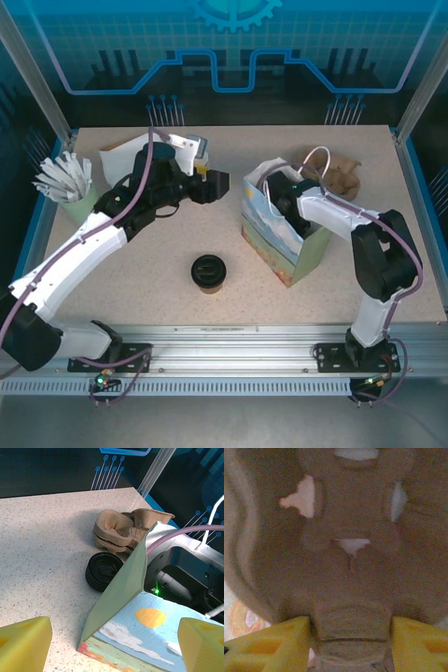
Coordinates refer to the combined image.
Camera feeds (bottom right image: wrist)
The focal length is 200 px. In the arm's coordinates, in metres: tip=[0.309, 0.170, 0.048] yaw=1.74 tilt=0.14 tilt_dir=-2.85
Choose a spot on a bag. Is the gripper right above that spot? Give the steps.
Bag: pixel (352, 520)
Spot straight below the gripper: (350, 625)
Error right in the picture ≈ 0.001 m
Error up in the picture ≈ 0.046 m
Picture right, in the arm's axes = (cos(yaw), sin(yaw)) = (cos(1.74), sin(1.74)) = (-0.168, 0.986)
Picture up, in the arm's axes = (-sin(yaw), cos(yaw)) = (-0.986, -0.168)
Move = error right × picture right + error up × picture up = 0.001 × (-0.168, 0.986) + 0.046 × (-0.986, -0.168) = (-0.046, -0.007) m
New position = tip + move = (0.309, 0.170) + (-0.046, -0.007) = (0.263, 0.163) m
Length of the move = √((-0.046)² + (-0.007)²) = 0.047 m
Lined up (within 0.02 m)? 0.047 ≥ 0.02, so no
